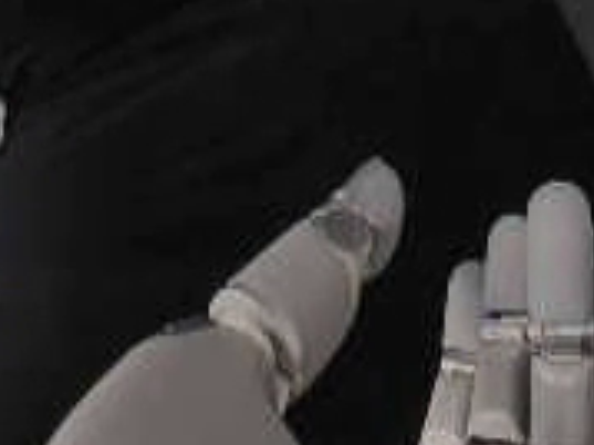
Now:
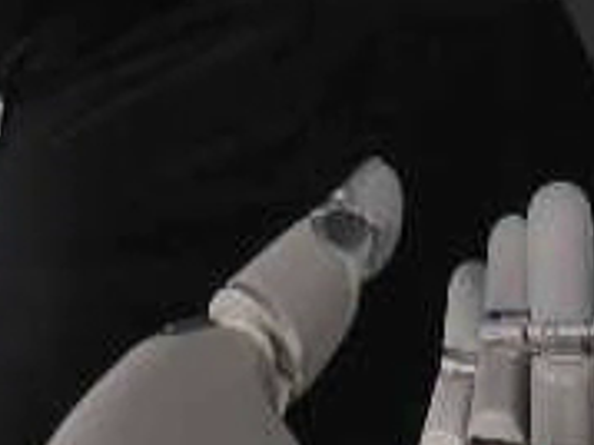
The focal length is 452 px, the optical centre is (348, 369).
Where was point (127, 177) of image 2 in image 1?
[130, 182]
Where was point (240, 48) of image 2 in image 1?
[242, 53]
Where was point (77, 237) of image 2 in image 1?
[80, 241]
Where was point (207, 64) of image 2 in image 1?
[209, 70]
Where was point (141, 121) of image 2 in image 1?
[143, 126]
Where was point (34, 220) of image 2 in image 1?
[37, 225]
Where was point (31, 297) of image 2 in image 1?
[34, 300]
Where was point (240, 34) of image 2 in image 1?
[242, 40]
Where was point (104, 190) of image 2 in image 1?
[107, 195]
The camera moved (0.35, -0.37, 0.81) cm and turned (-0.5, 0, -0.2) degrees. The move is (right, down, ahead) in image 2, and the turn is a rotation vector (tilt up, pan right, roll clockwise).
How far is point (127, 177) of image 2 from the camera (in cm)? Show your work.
In image 1: (130, 182)
Lens distortion: too large to triangulate
Estimated depth ≈ 98.4 cm
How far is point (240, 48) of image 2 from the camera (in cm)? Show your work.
In image 1: (242, 53)
Lens distortion: too large to triangulate
Estimated depth ≈ 97.5 cm
